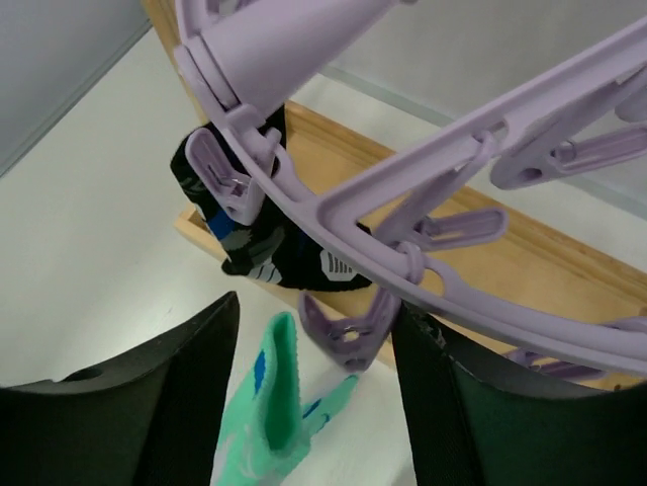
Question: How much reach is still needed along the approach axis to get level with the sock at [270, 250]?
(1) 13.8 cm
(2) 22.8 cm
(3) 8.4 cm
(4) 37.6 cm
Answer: (1)

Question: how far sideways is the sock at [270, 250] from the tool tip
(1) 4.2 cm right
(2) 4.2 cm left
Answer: (2)

